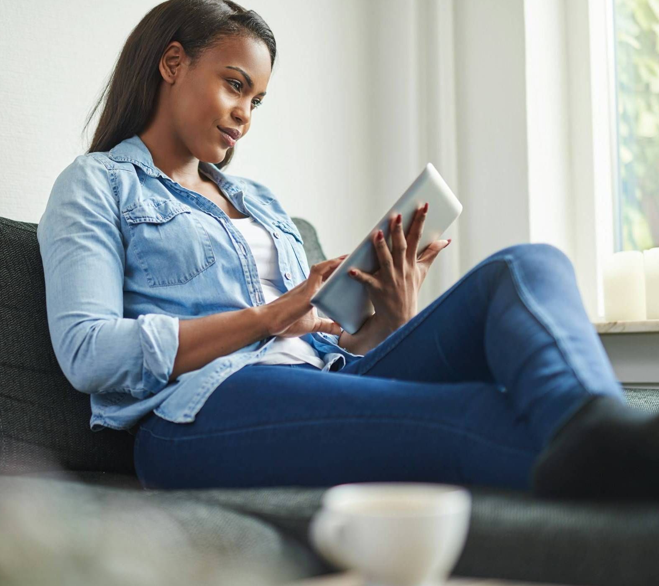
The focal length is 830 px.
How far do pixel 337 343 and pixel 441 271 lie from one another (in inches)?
33.3

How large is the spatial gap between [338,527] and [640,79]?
2007 millimetres

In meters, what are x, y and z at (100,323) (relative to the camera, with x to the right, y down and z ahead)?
(-0.31, 0.04, 1.14)

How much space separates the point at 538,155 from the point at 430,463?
1.44 m

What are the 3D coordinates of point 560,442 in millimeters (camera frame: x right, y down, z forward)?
(193, 125, 690)

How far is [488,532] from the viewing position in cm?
66

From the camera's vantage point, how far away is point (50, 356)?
1.24 meters

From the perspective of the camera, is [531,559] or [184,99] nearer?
[531,559]

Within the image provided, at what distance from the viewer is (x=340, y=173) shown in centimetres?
235

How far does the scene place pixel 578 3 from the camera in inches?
87.9

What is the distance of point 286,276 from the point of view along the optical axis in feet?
4.70

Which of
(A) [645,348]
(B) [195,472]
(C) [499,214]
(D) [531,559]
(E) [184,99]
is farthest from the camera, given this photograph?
(C) [499,214]

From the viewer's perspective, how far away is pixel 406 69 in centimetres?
237

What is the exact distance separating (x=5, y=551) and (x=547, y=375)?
0.62 metres

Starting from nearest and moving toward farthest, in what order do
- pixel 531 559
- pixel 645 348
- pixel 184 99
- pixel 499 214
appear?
pixel 531 559, pixel 184 99, pixel 645 348, pixel 499 214

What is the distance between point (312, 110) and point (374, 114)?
26cm

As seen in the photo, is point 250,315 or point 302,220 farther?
point 302,220

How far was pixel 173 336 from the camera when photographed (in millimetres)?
1158

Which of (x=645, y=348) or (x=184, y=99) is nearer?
(x=184, y=99)

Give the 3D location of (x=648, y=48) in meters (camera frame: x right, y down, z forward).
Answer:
(0.83, -0.64, 2.16)

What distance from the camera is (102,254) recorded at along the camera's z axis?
3.98 ft

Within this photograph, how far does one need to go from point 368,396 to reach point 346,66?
1.61 meters

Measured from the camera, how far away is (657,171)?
7.00 ft
